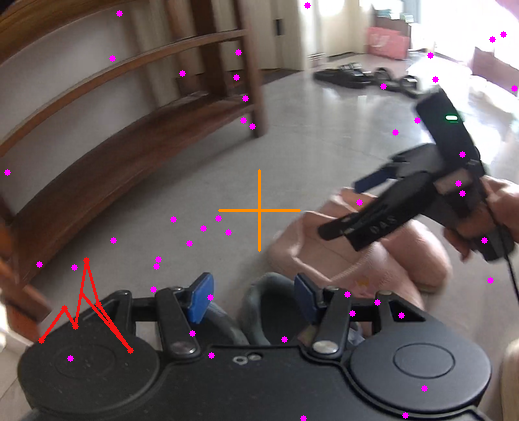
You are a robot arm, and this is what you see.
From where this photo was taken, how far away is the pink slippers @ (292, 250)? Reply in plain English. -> From the lens, the pink slippers @ (292, 250) is about 30.9 centimetres away.
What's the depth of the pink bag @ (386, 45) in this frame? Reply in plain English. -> Along the camera's viewing axis, the pink bag @ (386, 45) is 151.6 centimetres out.
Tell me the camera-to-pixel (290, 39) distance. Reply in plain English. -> Pixel (290, 39) has a depth from the camera of 101.3 centimetres.
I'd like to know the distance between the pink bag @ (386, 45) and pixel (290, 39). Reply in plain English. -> The distance from the pink bag @ (386, 45) to pixel (290, 39) is 126.2 centimetres.
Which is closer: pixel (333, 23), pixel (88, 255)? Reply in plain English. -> Between pixel (333, 23) and pixel (88, 255), the one that comes first in depth is pixel (88, 255).
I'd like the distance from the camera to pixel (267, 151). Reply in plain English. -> The range from the camera to pixel (267, 151) is 55.7 centimetres.
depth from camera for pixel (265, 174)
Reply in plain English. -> From where the picture was taken, pixel (265, 174) is about 49.4 centimetres away.
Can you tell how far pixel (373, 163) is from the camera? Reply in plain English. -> Pixel (373, 163) has a depth from the camera of 48.8 centimetres.
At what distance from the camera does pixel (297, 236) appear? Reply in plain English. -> Relative to the camera, pixel (297, 236) sits at a depth of 31.5 centimetres.
